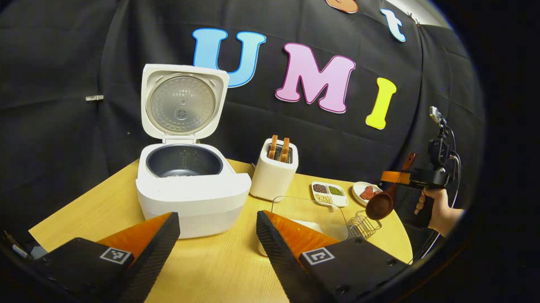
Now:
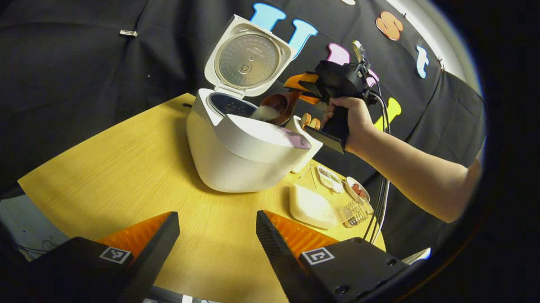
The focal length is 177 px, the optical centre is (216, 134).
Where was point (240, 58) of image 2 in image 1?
[171, 106]
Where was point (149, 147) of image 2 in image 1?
[117, 205]
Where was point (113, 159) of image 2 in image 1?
[88, 217]
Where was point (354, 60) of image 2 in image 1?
[319, 53]
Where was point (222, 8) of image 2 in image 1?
[165, 47]
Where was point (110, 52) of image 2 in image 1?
[84, 120]
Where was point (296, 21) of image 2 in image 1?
[239, 35]
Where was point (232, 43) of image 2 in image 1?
[155, 94]
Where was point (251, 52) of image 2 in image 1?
[179, 96]
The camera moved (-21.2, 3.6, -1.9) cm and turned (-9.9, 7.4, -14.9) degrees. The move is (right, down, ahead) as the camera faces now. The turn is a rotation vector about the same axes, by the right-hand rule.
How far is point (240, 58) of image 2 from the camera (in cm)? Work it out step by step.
In image 1: (171, 106)
Lens distortion: too large to triangulate
Depth by eye ≈ 45.4 cm
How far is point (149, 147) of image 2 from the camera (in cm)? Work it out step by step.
In image 1: (117, 205)
Lens distortion: too large to triangulate
Depth by eye ≈ 42.2 cm
